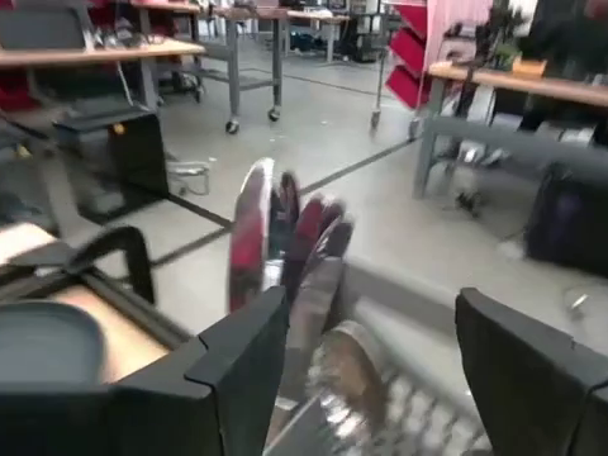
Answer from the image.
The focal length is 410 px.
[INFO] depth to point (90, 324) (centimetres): 39.6
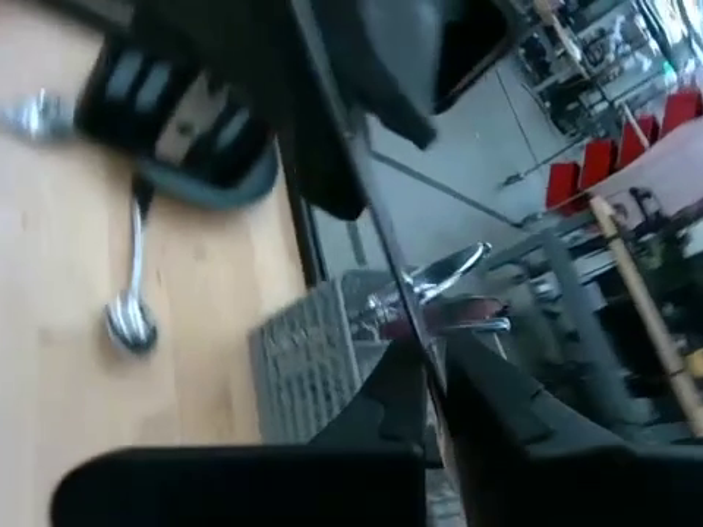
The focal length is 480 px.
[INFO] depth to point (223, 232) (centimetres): 49.7
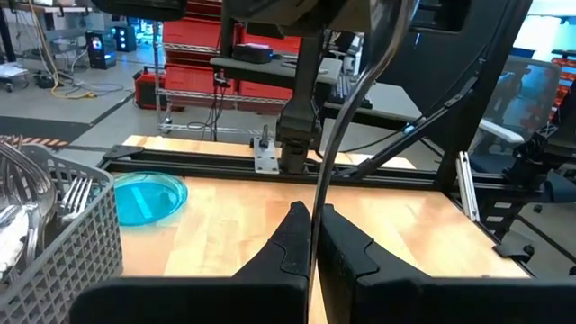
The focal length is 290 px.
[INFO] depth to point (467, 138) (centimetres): 63.1
